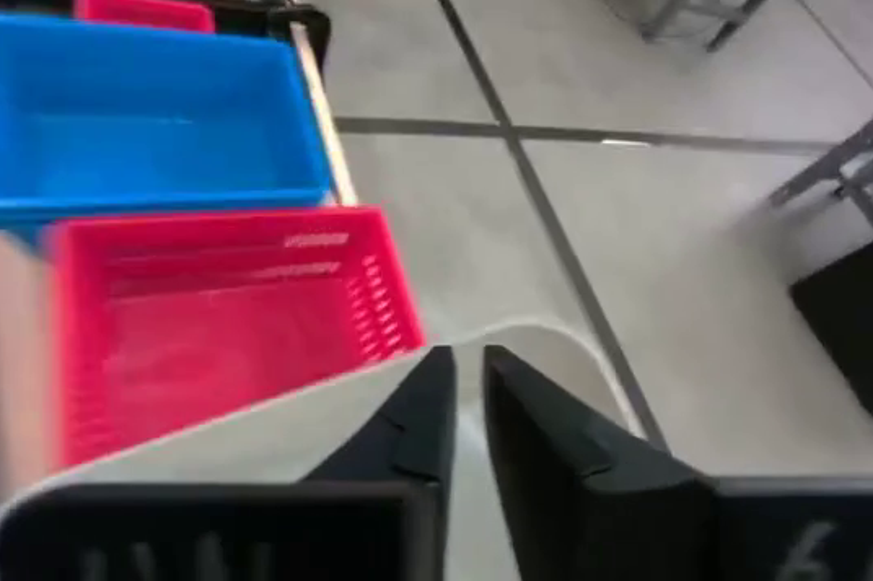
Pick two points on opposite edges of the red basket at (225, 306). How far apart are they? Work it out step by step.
True size ≈ 16.2 cm
Edges: (59, 346), (389, 236)
Apparent size = sqrt((389 - 59)^2 + (346 - 236)^2) = 348 px
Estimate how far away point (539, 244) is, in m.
1.940
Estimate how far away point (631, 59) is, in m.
2.896
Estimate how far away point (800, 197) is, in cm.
283.9
